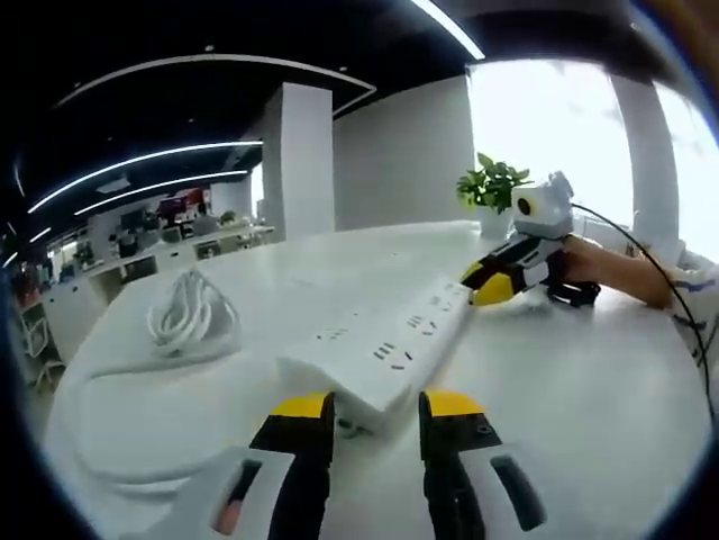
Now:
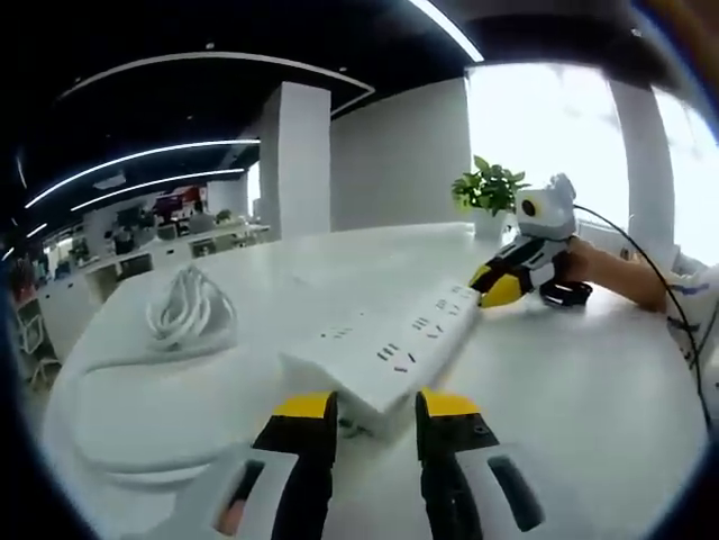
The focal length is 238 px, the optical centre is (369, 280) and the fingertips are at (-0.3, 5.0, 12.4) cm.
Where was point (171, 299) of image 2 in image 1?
[173, 304]
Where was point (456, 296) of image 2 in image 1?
[449, 293]
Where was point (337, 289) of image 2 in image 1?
[341, 291]
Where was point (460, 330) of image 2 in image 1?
[453, 326]
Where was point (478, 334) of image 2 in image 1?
[471, 332]
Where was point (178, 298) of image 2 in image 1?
[179, 303]
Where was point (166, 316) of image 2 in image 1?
[167, 322]
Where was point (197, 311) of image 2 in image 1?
[198, 316]
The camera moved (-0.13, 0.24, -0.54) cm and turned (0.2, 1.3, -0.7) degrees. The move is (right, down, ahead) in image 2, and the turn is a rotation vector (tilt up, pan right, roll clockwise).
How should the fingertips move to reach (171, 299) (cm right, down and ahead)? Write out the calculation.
Same point in image 1: (173, 304)
Lens distortion: too large to triangulate
Depth by eye ≈ 20.3 cm
Right of the camera ≈ -22.9 cm
Down from the camera ≈ 2.3 cm
Offset = (right, down, depth) − fingertips = (-22.9, 2.3, 20.3) − (-0.3, 5.0, 12.4) = (-22.6, -2.7, 7.9) cm
If I closed now, would that point be between the fingertips? no
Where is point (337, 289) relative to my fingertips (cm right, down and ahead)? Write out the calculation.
Same point in image 1: (341, 291)
Lens distortion: small
With the camera's turn undone = (341, 291) rotated by (-0.2, -1.3, 0.7) degrees = (335, 291)
Shift in x = 335 − 337 = -2 px, too small to triangulate
Depth by eye ≈ 33.3 cm
Right of the camera = (x − centre x) × depth / focal length = (337 − 369) × 33.3 / 238 = -4.5 cm
Down from the camera = (y − centre y) × depth / focal length = (289 − 280) × 33.3 / 238 = 1.3 cm
Offset = (right, down, depth) − fingertips = (-4.5, 1.3, 33.3) − (-0.3, 5.0, 12.4) = (-4.2, -3.7, 20.9) cm
If I closed now, would that point be between the fingertips? no
